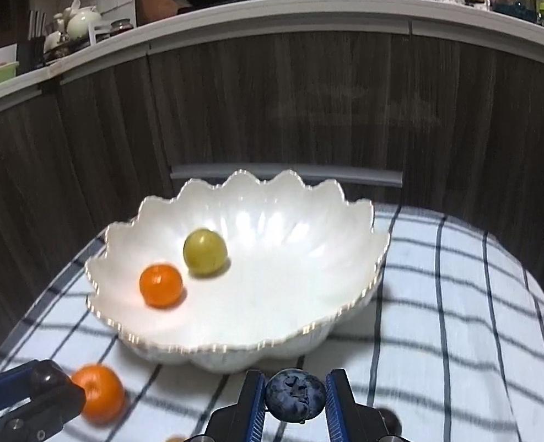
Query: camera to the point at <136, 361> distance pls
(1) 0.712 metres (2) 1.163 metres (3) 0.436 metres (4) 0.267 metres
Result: (4)
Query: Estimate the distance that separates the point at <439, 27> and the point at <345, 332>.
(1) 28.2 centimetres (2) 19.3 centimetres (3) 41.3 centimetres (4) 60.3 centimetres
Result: (4)
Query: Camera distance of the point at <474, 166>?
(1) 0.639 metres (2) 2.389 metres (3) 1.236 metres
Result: (1)
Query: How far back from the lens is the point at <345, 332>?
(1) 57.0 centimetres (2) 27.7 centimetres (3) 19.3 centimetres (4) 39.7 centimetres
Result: (2)
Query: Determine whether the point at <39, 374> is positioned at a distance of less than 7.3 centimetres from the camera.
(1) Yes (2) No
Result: (2)
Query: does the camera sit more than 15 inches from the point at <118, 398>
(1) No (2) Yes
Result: (1)
